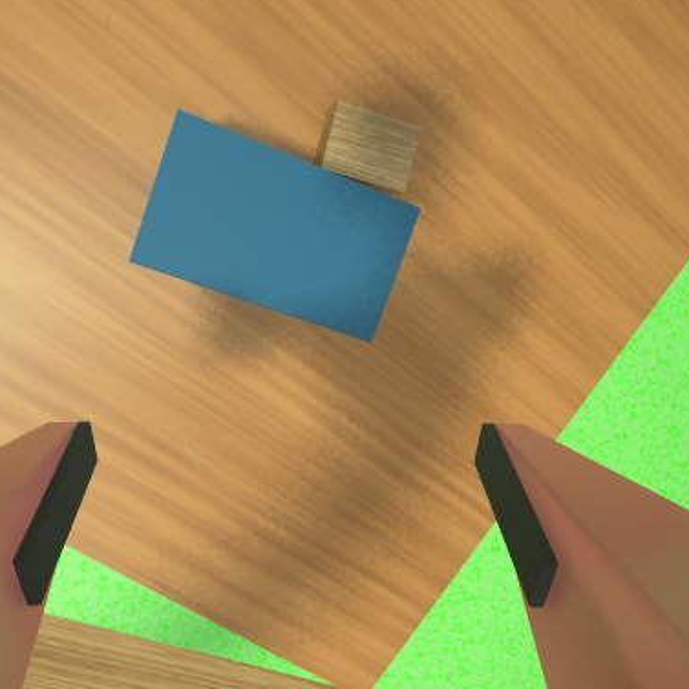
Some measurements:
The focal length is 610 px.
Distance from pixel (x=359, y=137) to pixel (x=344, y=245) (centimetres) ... 6.6
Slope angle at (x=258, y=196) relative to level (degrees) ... 0
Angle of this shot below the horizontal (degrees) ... 69
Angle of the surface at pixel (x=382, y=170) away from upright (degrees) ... 90
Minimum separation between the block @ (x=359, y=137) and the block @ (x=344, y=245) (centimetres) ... 0.8
